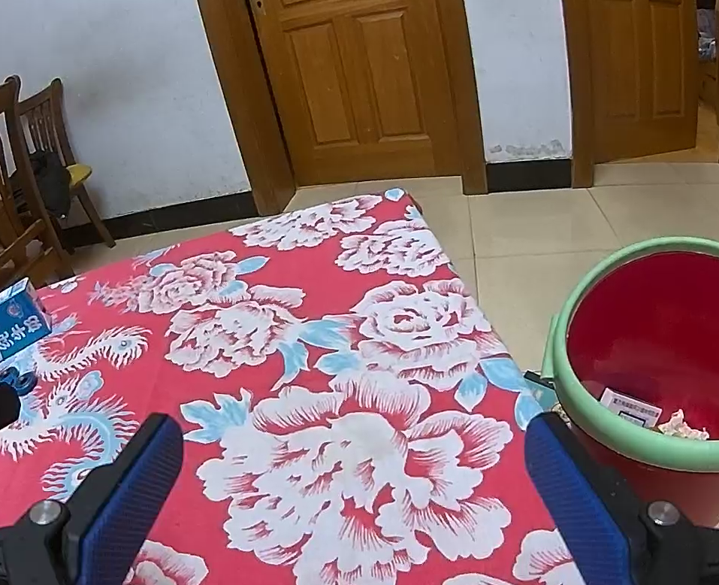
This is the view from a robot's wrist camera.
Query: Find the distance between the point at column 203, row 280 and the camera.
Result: 47.0 centimetres.
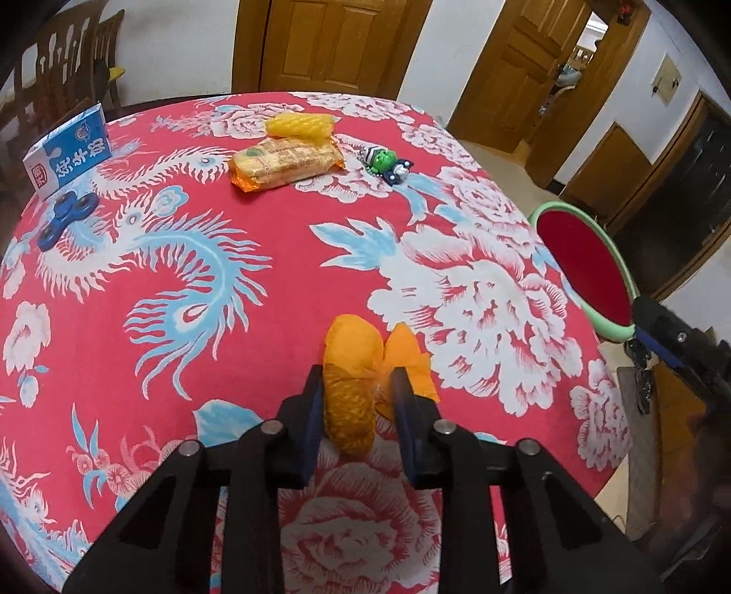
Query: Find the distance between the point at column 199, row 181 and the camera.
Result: 18.3 centimetres.
